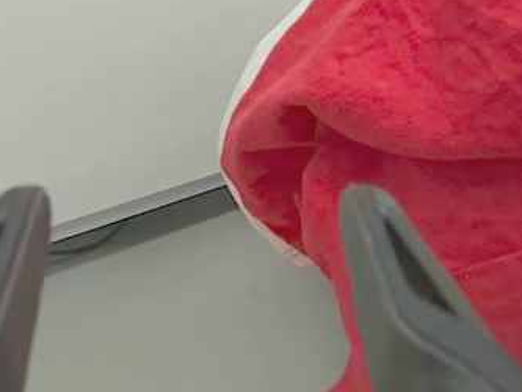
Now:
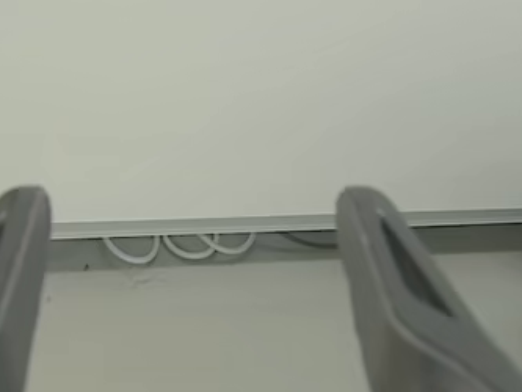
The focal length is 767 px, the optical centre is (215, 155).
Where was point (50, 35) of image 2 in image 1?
out of view
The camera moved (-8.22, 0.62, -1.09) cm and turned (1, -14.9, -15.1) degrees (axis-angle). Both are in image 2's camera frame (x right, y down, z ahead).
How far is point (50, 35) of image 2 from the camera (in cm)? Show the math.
In image 1: out of view, so can't triangulate
Depth ≈ 65.6 cm
